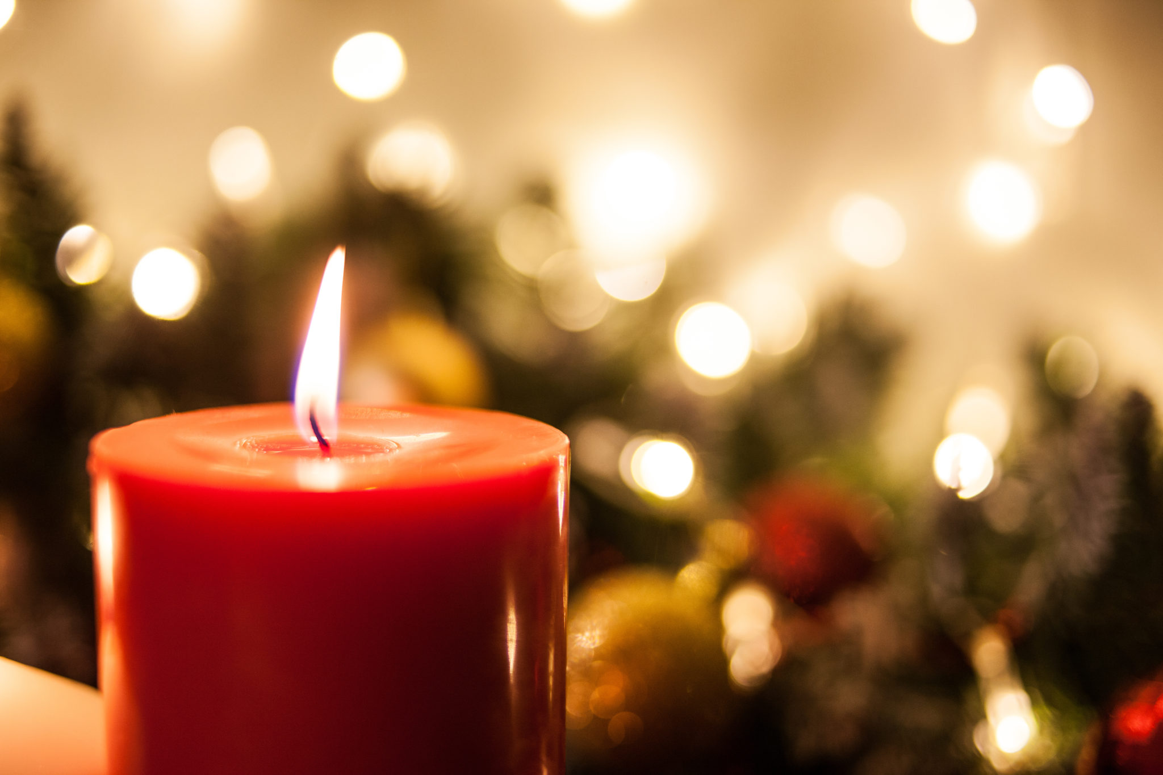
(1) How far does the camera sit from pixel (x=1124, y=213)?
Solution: Somewhere near 0.614 m.
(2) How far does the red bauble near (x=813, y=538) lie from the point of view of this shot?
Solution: Depth: 0.436 m.
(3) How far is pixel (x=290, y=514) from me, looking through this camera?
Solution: Around 0.226 m.
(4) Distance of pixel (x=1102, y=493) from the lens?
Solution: 0.375 m, roughly.
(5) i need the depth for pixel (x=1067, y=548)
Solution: It's roughly 0.386 m from the lens.
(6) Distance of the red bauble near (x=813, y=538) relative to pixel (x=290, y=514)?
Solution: It's about 0.270 m.
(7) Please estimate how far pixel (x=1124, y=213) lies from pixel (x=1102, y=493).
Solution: The distance is about 0.311 m.
